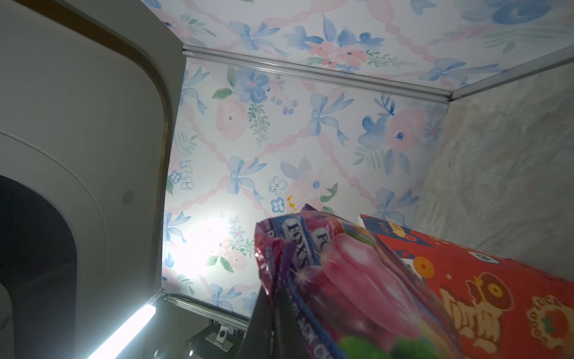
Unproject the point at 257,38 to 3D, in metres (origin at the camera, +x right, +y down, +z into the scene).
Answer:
(-0.043, -0.400, 0.606)

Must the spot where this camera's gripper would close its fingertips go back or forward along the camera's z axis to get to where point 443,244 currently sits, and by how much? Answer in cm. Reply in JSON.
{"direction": "forward", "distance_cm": 21.8}

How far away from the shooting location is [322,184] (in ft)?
2.531

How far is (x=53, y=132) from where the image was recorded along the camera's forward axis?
1.301 metres

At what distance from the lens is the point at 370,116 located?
72.3 centimetres

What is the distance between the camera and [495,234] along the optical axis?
393mm

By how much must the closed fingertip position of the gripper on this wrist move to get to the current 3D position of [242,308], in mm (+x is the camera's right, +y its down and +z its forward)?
(-127, 496, 815)

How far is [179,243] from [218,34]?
2.574 ft

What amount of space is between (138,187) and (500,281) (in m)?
2.502

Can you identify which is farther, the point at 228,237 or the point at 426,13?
the point at 228,237

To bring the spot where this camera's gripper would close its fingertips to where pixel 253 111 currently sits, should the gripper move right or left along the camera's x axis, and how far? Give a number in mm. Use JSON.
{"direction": "left", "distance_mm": 68}

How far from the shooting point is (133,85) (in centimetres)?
178.6

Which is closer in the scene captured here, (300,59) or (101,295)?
(300,59)

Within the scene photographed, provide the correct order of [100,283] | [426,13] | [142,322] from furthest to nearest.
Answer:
[100,283], [142,322], [426,13]

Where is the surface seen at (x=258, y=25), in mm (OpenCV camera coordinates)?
(-35, -390, 542)

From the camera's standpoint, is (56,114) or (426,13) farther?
(56,114)

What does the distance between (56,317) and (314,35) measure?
8.604 feet

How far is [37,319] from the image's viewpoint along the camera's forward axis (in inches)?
60.25

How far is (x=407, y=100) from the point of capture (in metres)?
0.696

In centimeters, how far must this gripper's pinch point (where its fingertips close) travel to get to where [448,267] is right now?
30.3

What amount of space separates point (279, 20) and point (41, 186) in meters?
1.786

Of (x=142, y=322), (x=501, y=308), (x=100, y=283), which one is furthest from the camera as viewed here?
(x=100, y=283)

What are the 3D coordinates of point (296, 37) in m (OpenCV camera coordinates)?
(0.069, -0.370, 0.559)

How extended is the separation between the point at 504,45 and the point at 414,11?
200 mm

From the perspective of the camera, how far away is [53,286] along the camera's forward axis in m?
1.585

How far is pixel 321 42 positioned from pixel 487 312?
60.2cm

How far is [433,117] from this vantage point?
2.258 ft
